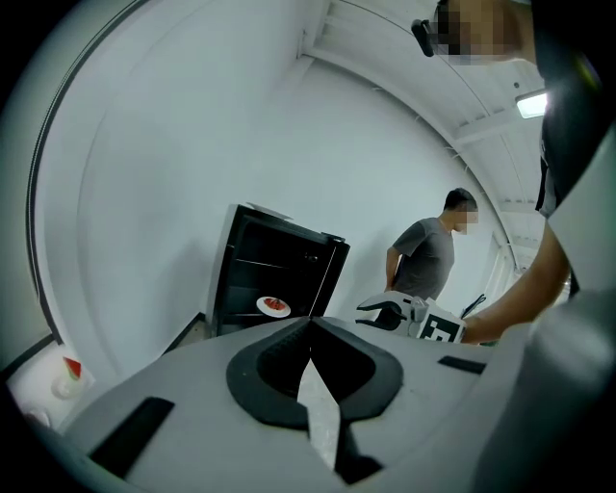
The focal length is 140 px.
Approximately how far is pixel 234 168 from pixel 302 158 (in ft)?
1.753

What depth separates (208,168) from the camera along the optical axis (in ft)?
2.257

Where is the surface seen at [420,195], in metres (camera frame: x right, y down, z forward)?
(1.195, -0.538, 1.302)

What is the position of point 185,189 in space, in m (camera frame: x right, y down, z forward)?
(-0.646, -0.295, 0.593)

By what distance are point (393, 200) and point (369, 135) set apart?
2.196ft

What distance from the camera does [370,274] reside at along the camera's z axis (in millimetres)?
1332

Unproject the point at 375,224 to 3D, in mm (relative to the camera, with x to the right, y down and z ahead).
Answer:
(612, -193, 1263)

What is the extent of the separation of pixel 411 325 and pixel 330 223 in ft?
3.419

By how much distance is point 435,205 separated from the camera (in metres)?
1.359

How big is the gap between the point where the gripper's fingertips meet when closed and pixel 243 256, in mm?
435

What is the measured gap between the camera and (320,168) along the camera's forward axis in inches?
43.52

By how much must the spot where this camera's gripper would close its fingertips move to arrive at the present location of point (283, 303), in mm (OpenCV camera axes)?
(-130, 220, 540)

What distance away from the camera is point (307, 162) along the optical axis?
1.078m

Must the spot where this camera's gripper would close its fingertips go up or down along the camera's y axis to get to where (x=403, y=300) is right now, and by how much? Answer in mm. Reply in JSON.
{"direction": "down", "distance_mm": 53}

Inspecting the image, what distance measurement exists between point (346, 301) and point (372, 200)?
3.230 ft

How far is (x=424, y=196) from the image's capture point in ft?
4.319

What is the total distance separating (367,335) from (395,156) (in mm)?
1673

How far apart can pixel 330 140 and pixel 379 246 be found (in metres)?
1.062

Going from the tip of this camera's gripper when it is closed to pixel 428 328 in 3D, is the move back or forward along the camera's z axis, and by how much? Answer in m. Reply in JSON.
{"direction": "forward", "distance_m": 0.056}

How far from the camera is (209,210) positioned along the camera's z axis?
2.794ft

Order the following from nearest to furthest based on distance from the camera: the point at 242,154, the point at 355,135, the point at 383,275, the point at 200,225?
the point at 200,225 → the point at 242,154 → the point at 355,135 → the point at 383,275

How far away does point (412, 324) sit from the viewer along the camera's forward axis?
0.203 metres

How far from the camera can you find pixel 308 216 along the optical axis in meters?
1.155

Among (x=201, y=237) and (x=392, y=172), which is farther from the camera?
(x=392, y=172)

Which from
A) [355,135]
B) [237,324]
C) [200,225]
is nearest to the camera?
[237,324]

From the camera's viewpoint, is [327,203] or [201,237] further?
[327,203]

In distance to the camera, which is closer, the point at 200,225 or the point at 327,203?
the point at 200,225
